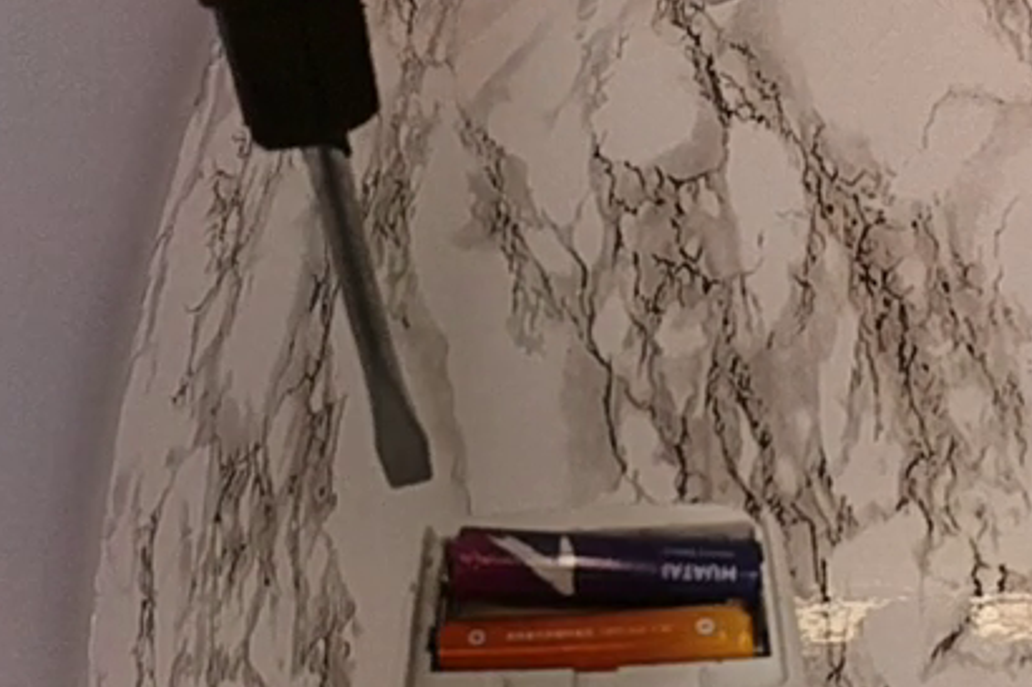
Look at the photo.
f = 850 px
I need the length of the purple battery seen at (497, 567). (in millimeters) 44 mm
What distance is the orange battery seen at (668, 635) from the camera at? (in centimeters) 11.0 cm
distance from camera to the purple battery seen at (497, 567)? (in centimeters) 11.8 cm
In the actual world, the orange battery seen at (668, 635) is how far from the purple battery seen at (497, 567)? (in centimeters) 2.6 cm
